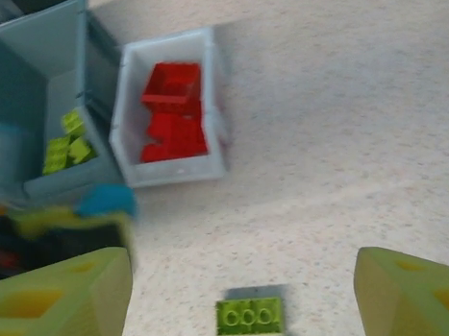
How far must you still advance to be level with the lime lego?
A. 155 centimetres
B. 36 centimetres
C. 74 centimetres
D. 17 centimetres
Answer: D.
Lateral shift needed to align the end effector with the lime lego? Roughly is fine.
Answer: Right: 1 centimetre.
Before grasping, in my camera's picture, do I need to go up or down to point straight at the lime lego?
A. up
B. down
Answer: B.
